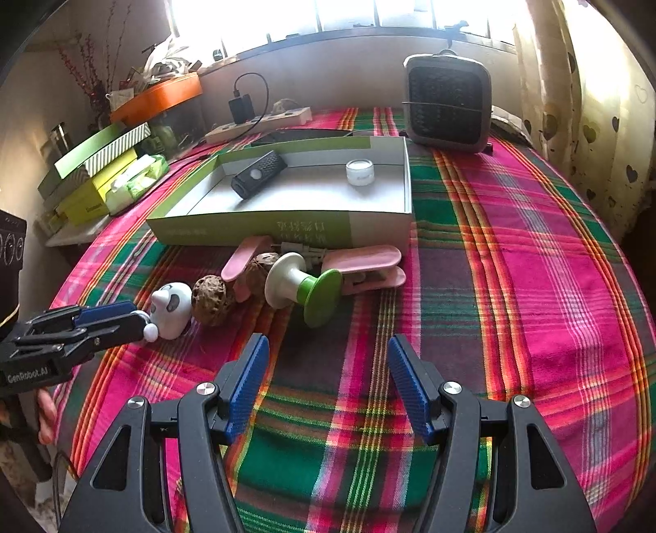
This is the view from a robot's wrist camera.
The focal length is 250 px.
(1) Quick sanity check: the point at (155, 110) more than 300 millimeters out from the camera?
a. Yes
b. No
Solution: a.
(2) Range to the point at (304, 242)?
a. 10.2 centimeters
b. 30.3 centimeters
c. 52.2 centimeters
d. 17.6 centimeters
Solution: d.
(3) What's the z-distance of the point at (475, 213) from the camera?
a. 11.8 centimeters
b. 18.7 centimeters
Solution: b.
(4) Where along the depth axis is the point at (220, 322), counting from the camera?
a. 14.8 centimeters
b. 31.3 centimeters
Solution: a.
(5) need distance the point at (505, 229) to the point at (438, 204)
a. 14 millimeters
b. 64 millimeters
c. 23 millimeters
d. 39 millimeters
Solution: b.
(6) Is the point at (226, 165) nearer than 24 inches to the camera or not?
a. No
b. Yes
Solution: b.
